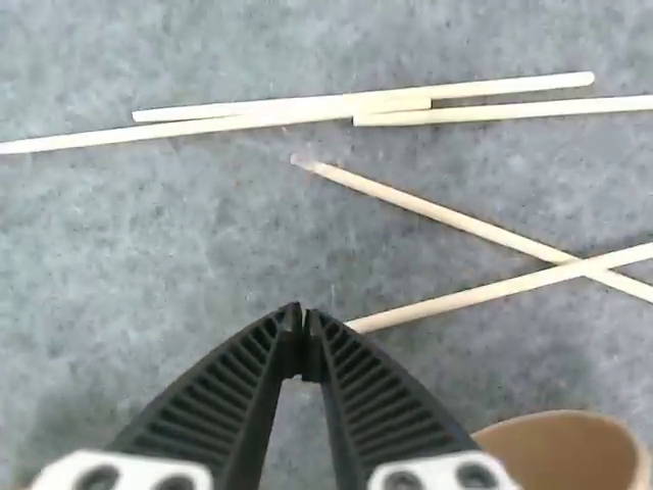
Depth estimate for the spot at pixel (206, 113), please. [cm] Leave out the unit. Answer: 20.2
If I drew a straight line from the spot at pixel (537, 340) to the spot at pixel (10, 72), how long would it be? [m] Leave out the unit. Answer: 0.259
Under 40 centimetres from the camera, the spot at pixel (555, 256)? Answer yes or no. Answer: yes
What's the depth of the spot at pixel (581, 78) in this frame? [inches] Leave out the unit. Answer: 7.7
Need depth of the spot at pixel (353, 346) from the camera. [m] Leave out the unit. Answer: 0.114
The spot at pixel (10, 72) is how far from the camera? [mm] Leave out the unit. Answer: 214
